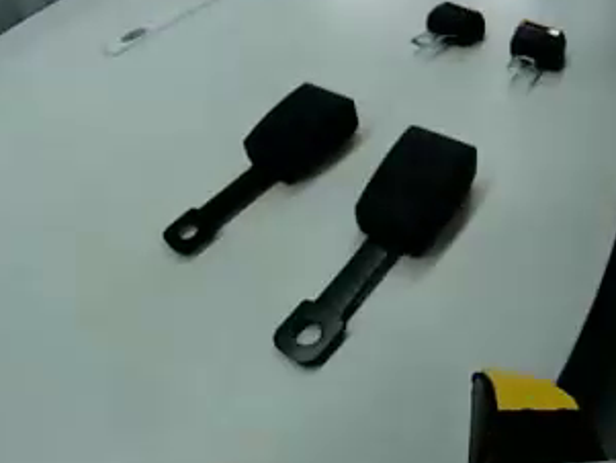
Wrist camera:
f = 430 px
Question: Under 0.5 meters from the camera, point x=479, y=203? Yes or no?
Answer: Yes

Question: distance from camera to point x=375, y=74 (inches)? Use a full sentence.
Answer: The depth of point x=375, y=74 is 12.6 inches.

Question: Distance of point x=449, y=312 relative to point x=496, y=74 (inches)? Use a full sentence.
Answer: The actual distance between point x=496, y=74 and point x=449, y=312 is close to 7.5 inches.

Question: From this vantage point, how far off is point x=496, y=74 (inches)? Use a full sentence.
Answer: From where the picture was taken, point x=496, y=74 is about 11.5 inches away.

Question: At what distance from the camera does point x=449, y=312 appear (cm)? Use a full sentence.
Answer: The z-distance from the camera to point x=449, y=312 is 20.4 centimeters.

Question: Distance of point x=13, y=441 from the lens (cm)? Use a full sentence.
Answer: The z-distance from the camera to point x=13, y=441 is 19.1 centimeters.

